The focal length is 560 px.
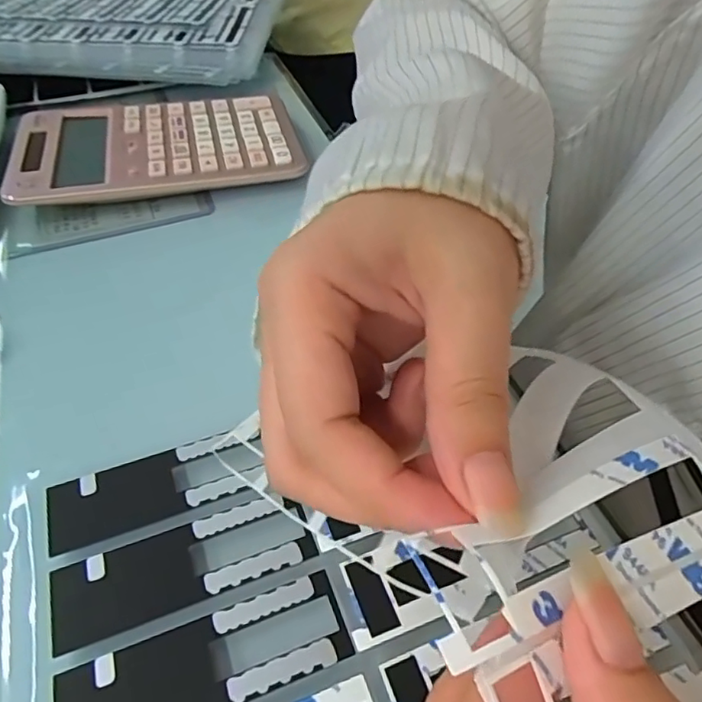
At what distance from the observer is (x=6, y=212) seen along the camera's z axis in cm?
31.6

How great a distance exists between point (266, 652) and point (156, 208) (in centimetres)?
25.3

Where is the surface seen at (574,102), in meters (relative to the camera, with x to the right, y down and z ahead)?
(0.103, -0.115, 0.255)

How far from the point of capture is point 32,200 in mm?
305

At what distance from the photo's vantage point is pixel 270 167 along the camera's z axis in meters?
0.34

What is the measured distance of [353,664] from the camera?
0.17 m

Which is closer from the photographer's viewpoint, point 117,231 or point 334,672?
point 334,672

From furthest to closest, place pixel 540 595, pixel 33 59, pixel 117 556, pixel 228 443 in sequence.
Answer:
pixel 33 59
pixel 228 443
pixel 117 556
pixel 540 595

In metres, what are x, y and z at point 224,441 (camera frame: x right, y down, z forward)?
(-0.051, 0.036, 0.222)

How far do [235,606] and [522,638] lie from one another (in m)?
0.11

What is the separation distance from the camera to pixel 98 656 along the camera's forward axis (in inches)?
6.75

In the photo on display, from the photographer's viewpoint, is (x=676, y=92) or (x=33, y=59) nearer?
(x=676, y=92)

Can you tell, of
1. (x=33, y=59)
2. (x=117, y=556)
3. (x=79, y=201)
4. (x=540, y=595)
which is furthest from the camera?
(x=33, y=59)

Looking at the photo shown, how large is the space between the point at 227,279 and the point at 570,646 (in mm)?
265

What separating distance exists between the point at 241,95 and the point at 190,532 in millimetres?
313

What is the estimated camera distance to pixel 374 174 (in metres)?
0.15

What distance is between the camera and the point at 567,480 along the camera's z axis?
140 millimetres

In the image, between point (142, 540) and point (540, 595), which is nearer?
point (540, 595)

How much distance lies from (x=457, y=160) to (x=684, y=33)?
0.471ft

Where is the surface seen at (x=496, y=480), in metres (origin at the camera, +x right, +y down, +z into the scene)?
(0.033, 0.029, 0.128)

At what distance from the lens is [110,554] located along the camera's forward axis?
19.2cm

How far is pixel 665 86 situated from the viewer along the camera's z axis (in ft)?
0.78

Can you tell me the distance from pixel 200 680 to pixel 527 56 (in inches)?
11.51
